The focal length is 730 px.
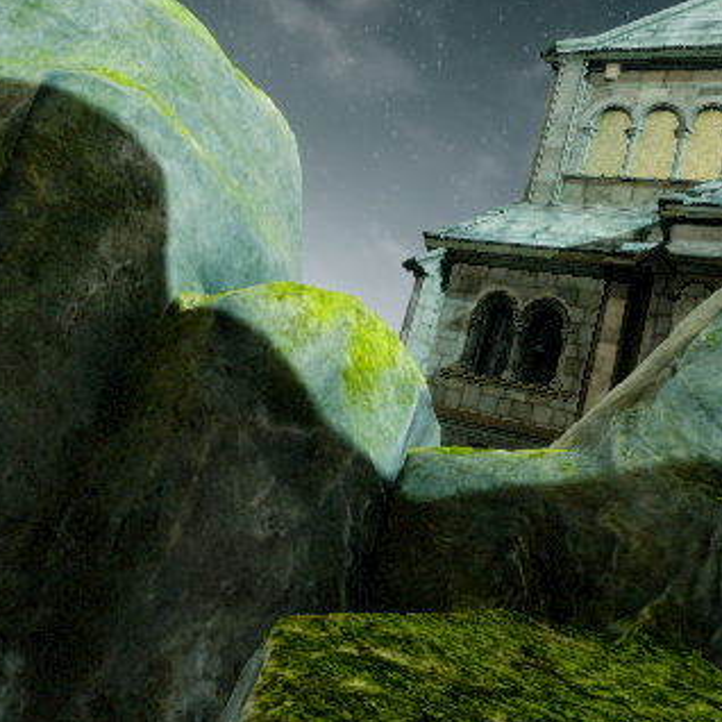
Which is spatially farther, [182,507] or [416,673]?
[182,507]

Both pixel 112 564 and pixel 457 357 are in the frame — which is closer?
pixel 112 564

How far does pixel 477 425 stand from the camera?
13911mm

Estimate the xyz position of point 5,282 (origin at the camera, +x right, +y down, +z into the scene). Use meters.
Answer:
(-1.00, -0.22, 2.03)

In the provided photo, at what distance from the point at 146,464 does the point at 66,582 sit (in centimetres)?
38

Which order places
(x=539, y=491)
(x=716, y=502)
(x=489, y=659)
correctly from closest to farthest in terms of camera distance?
(x=489, y=659) → (x=716, y=502) → (x=539, y=491)

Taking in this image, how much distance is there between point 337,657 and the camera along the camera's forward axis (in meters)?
1.22

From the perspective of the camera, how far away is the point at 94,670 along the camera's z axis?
1.95 m

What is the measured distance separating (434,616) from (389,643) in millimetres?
525

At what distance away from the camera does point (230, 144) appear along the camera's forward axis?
3.24m

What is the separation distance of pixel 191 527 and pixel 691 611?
1.38 m

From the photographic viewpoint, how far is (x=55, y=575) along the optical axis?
2073 mm

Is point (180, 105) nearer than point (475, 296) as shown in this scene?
Yes

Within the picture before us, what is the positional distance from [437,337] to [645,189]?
5.44 meters

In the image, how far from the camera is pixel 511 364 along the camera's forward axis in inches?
561

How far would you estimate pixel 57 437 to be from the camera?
214cm

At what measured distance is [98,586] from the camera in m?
2.04

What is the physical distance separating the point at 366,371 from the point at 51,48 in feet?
5.26

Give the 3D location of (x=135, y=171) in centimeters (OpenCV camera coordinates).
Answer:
(-79, -67, 250)

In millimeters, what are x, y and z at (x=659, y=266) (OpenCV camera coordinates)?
(4887, -1563, 11780)

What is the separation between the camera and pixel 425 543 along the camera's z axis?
2334 millimetres

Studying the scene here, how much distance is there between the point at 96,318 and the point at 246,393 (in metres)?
0.53

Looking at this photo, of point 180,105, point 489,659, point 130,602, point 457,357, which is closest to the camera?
point 489,659
